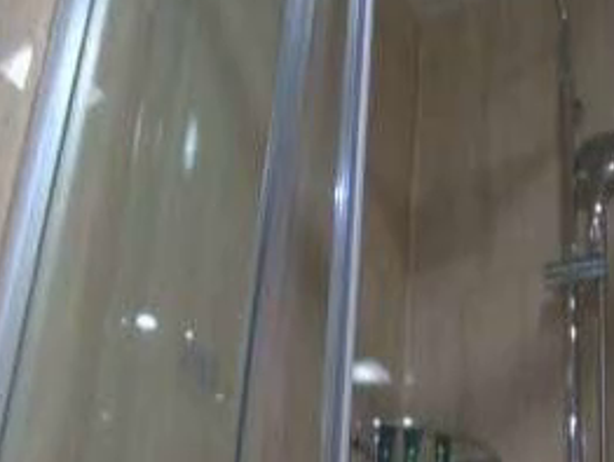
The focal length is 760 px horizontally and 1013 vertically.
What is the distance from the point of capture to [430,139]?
64.84 inches

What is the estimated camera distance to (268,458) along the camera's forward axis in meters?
0.567

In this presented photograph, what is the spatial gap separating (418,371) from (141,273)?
73.1 cm

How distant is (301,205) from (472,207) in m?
0.930

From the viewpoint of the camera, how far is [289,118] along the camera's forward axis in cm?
66.9

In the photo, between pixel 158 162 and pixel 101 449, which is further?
pixel 158 162

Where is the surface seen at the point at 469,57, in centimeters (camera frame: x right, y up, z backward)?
(35.0, 27.2, -165.4)

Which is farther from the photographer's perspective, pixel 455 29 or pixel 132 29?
pixel 455 29

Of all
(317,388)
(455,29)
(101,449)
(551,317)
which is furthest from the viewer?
(455,29)

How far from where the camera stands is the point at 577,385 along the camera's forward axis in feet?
4.036

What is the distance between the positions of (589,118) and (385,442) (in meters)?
0.582

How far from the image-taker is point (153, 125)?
0.965 m

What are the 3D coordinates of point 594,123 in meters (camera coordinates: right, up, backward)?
(0.527, 0.146, -1.397)

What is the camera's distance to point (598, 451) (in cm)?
116.7

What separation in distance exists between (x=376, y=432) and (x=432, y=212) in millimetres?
409

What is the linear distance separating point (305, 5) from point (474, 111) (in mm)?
937

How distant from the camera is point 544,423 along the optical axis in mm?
1251

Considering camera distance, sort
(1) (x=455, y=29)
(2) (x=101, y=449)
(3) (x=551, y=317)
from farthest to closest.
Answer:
(1) (x=455, y=29) > (3) (x=551, y=317) > (2) (x=101, y=449)

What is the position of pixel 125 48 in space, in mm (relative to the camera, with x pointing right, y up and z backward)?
(-224, 168, -1006)

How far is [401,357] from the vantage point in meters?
1.473

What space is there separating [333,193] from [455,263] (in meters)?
0.898

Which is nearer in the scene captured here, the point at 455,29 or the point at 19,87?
the point at 19,87

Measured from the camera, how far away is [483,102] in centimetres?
158.6
